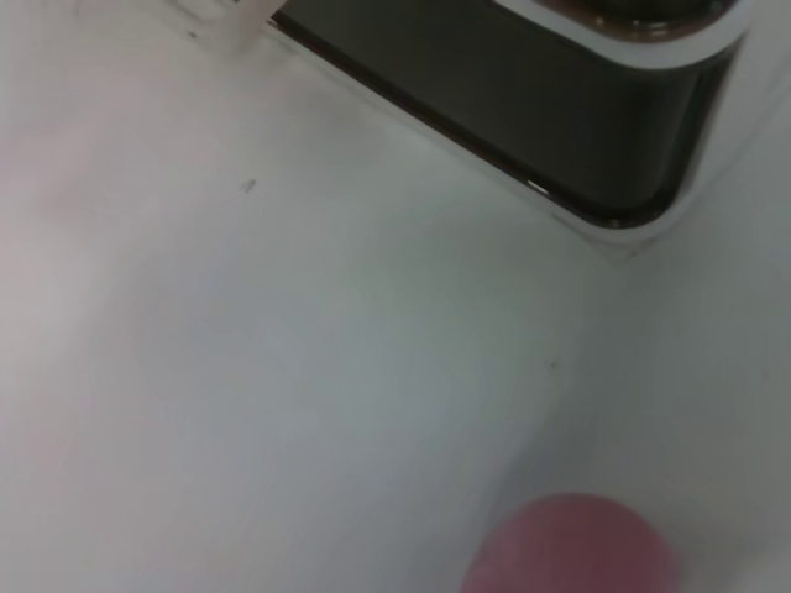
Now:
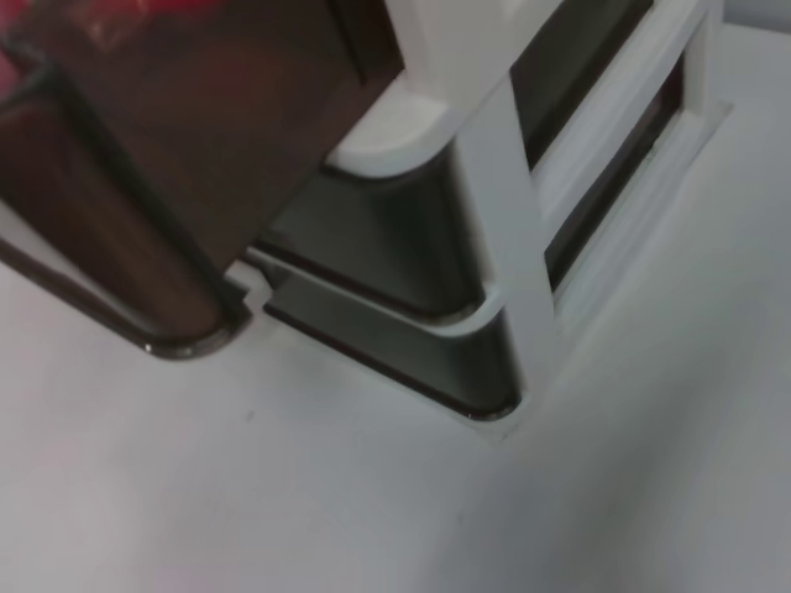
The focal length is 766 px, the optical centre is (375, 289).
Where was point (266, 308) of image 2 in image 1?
[277, 18]
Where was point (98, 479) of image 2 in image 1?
[25, 248]
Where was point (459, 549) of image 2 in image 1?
[543, 406]
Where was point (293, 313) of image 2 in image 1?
[322, 29]
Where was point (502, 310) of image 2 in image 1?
[747, 31]
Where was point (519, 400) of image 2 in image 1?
[671, 204]
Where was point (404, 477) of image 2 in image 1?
[470, 295]
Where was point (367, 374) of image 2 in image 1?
[425, 140]
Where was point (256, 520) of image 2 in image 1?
[248, 331]
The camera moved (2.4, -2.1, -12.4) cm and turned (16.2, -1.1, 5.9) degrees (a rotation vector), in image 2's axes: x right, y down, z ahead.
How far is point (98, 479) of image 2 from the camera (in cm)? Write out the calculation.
In image 1: (25, 248)
Lens distortion: small
With the camera's turn undone = (25, 248) rotated by (-16.2, 1.1, -5.9) degrees = (41, 504)
Disparity in x = 41 - 98 = -57 px
Pixels from centre = 41 - 375 = -334 px
Depth = (focal length * move right - pixels from centre * move ahead) / disparity = (766 * 2.4 - (-334) * (-12.4)) / (-57) = (1838.4 - 4141.6) / (-57) = -2303.2 / (-57) = 40.4 cm
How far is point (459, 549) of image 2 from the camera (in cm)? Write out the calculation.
In image 1: (543, 406)
Lens distortion: small
With the camera's turn undone = (543, 406) rotated by (-16.2, 1.1, -5.9) degrees = (598, 624)
Disparity in x = 598 - 459 = 139 px
Pixels from centre = 598 - 375 = 223 px
Depth = (focal length * move right - pixels from centre * move ahead) / disparity = (766 * 2.4 - 223 * (-12.4)) / 139 = (1838.4 - (-2765.2)) / 139 = 4603.6 / 139 = 33.1 cm
